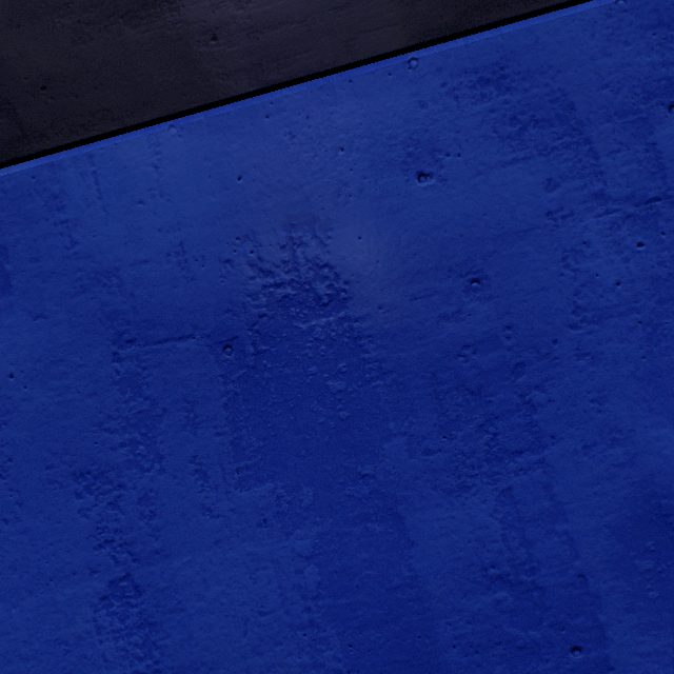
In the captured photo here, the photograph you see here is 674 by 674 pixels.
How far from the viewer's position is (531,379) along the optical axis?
1361 millimetres

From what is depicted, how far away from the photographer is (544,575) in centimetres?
135

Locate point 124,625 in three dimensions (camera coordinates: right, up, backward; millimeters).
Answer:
(-875, -1188, -1390)

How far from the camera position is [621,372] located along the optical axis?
1.35 metres

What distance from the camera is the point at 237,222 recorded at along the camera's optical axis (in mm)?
1403

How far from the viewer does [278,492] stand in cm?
138

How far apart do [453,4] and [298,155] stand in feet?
2.93

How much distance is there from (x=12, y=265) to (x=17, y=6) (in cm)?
111

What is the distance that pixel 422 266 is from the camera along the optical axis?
138 centimetres

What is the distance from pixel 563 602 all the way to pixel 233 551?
1.34m

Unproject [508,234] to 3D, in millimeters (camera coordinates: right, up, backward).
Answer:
(697, 418, -1373)

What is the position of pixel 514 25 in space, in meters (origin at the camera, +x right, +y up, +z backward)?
(0.73, 1.29, -1.39)

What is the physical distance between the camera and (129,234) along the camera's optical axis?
142 centimetres

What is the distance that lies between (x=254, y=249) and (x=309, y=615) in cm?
152

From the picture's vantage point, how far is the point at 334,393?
138 cm

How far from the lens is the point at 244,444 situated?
1.39 m

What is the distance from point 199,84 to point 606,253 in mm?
1816

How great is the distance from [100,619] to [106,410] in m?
0.86
